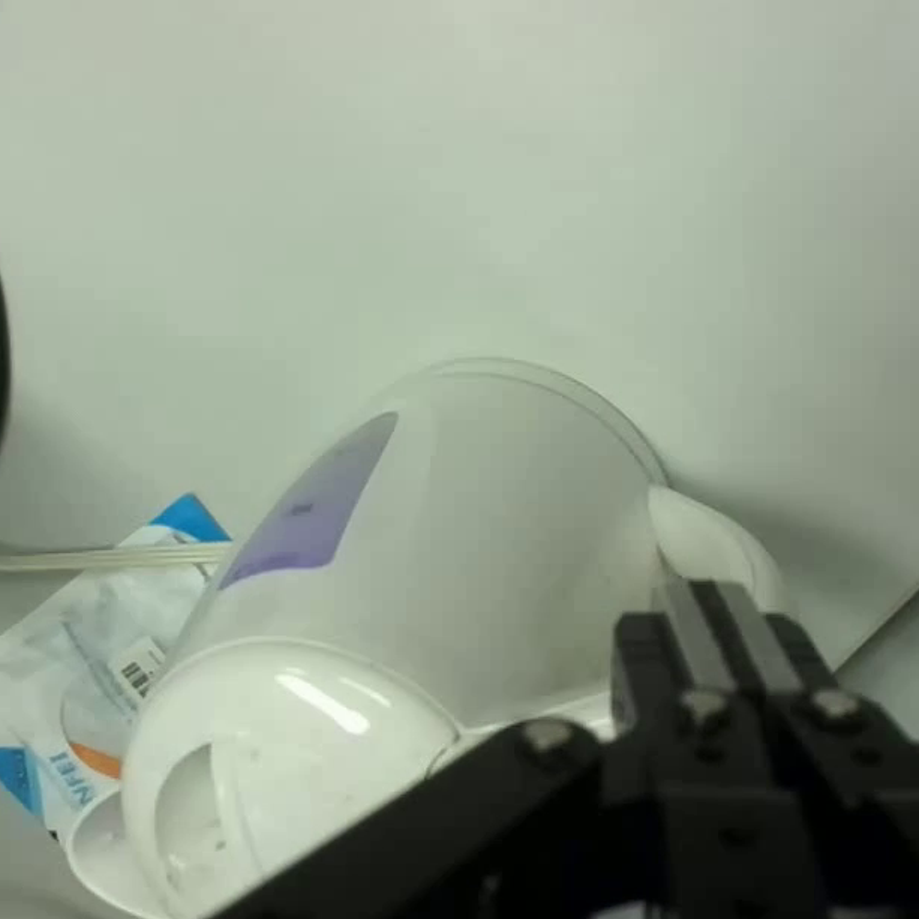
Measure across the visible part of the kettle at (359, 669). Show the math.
Actual span ≈ 25.7 cm
Endpoints: (83, 880), (650, 449)
Apparent span = √((650 − 83)² + (880 − 449)²) = 712 px
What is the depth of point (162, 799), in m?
0.284
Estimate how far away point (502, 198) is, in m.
0.442
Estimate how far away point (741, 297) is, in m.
0.433
